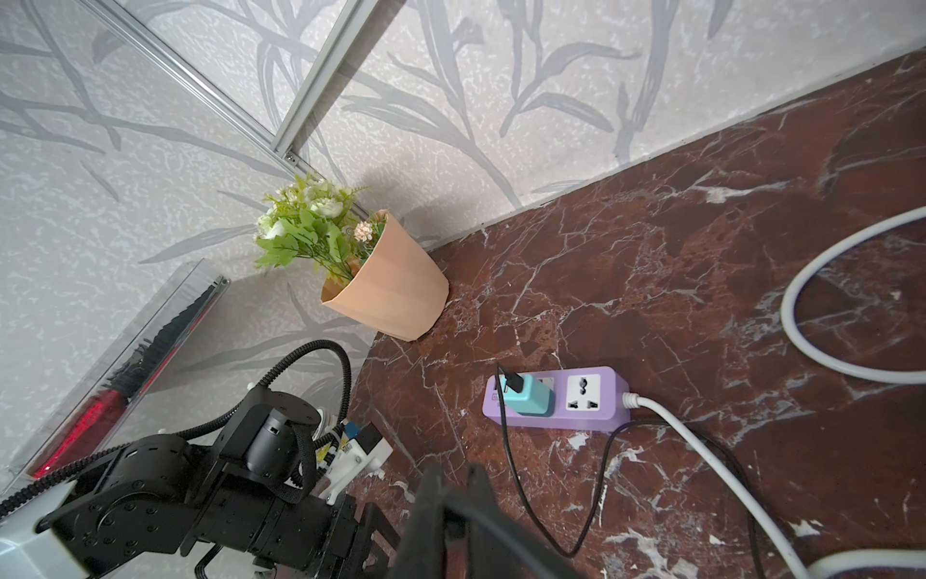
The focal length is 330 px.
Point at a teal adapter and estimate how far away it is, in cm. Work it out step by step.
Pixel: (528, 401)
Edges: (502, 392), (552, 396)
Size in the image = √((552 - 502)² + (396 - 392)²) = 50 px
True size ≈ 5.0 cm
Depth = focal length × true size / size in the image = 330 × 5.0 / 50 = 33.0 cm
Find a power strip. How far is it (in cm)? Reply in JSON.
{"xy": [586, 406], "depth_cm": 31.2}
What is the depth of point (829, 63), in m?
0.35
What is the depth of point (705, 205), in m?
0.36
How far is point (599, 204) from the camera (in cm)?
48.3
